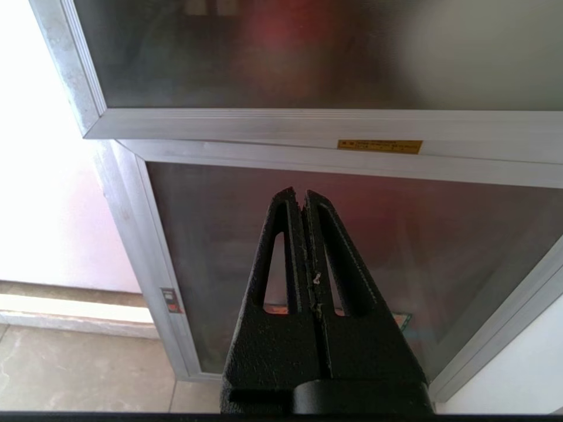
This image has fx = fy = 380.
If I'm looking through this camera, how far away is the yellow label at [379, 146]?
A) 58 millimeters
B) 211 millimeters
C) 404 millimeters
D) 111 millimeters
C

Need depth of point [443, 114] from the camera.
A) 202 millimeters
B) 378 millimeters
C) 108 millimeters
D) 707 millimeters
B

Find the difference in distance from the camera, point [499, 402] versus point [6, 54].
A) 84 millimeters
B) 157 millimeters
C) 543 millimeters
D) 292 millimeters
B

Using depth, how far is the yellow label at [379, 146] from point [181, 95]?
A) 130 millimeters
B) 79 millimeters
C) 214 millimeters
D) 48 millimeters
C

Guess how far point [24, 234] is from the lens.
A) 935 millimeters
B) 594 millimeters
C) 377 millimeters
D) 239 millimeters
A

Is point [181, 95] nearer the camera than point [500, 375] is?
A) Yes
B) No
A

